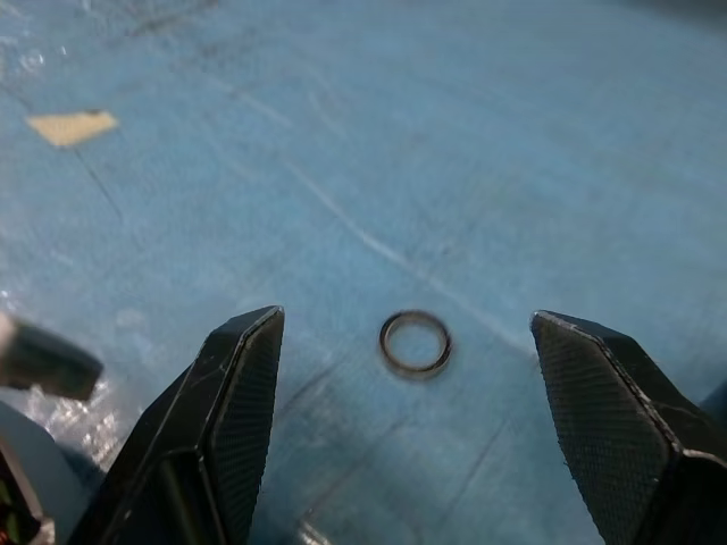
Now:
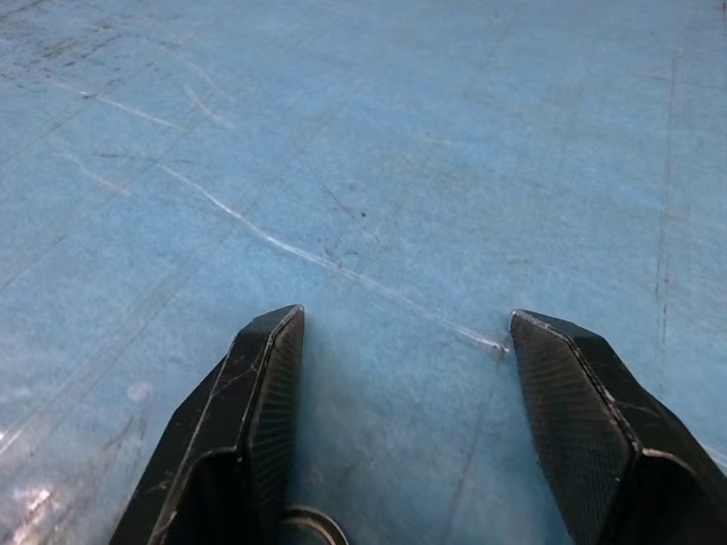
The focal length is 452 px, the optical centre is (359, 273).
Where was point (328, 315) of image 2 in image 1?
[398, 303]
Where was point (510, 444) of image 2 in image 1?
[528, 434]
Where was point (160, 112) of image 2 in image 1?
[287, 114]
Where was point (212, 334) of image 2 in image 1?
[306, 301]
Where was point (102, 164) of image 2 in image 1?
[237, 152]
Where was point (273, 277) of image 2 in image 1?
[359, 266]
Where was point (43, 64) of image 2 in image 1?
[202, 62]
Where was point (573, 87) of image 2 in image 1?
[663, 136]
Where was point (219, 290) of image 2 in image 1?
[316, 268]
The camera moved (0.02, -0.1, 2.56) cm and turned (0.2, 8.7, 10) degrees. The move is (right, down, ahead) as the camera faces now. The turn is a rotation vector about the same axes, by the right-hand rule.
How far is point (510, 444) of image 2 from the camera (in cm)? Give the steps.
Same point in image 1: (528, 434)
Lens distortion: small
Without the rotation = (528, 434) rotated by (-0.2, -8.7, -10) degrees = (478, 404)
Disparity in y = 404 - 444 = -40 px
Pixels from centre = 404 - 273 = 131 px
Depth = (focal length * move down - pixels from centre * move ahead) / disparity = (452 * (-0.1) - 131 * 2.56) / (-40) = (-45.2 - 335.36) / (-40) = -380.56 / (-40) = 9.5 cm
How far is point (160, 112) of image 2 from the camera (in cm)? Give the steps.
Same point in image 1: (287, 114)
Lens distortion: small
Without the rotation = (287, 114) rotated by (-0.2, -8.7, -10) degrees = (187, 131)
Disparity in x = 187 - 160 = 27 px
Pixels from centre = 187 - 359 = -172 px
Depth = (focal length * move right - pixels from centre * move ahead) / disparity = (452 * 0.02 - (-172) * 2.56) / 27 = (9.04 - (-440.32)) / 27 = 449.36 / 27 = 16.6 cm
